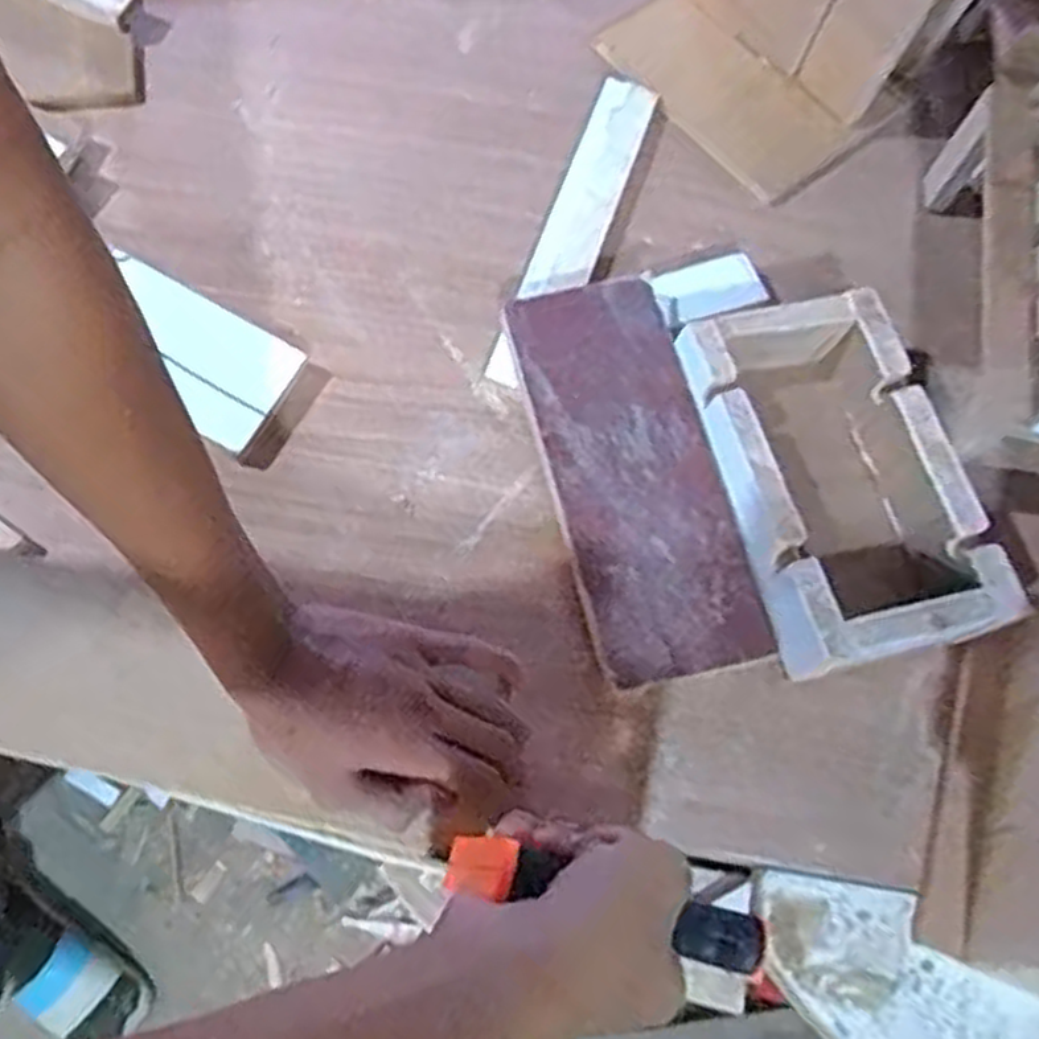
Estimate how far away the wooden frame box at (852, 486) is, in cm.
57.3
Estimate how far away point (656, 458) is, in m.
0.569
